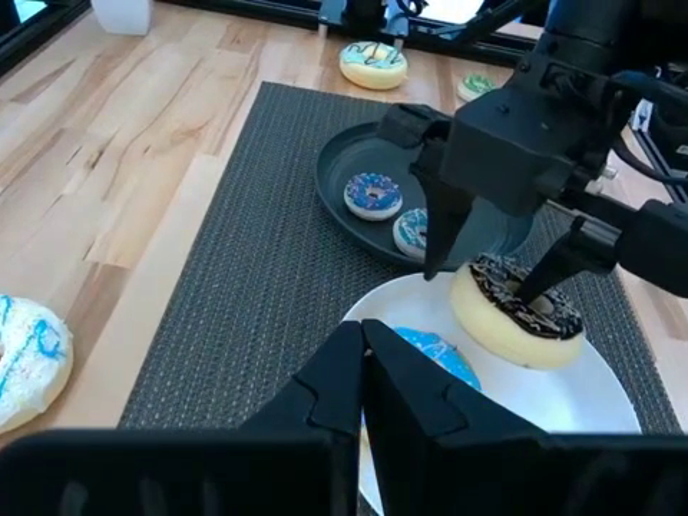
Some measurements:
**Estimate the small blue-iced donut at column 373, row 199's real width, not how big it looks in the image.
A. 1 inch B. 2 inches**
B

**Could you estimate how far the white plate is from the camera?
A. 12 inches B. 7 inches C. 38 inches D. 21 inches**
A

**Pick the nearer of the chocolate donut at column 529, row 334 and the small blue-iced donut at column 373, row 199.
A. the small blue-iced donut B. the chocolate donut**
B

